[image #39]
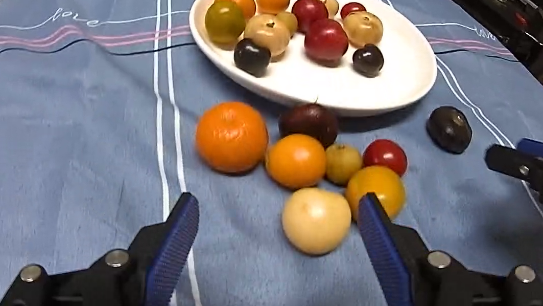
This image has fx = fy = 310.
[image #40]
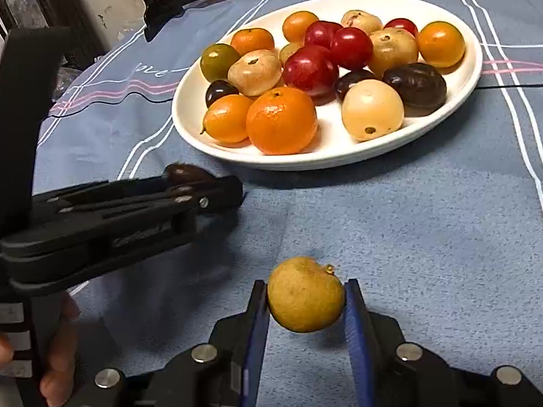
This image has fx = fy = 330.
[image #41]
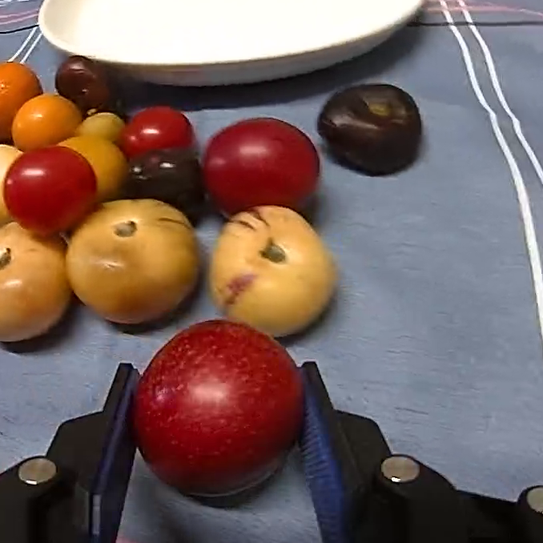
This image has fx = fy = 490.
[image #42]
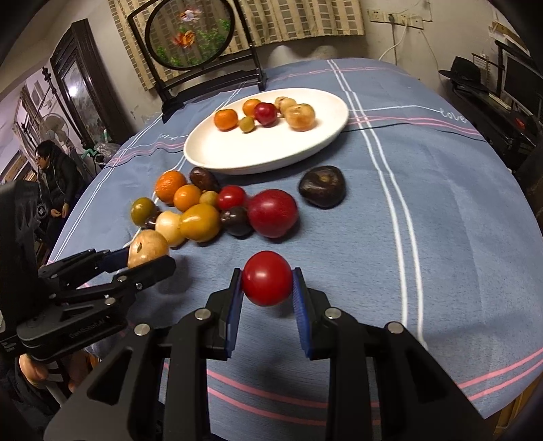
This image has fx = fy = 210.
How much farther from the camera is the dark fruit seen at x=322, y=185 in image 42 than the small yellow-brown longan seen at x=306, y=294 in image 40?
3.1 inches

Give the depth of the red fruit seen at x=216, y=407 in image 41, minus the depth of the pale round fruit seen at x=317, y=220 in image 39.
-2.6 inches

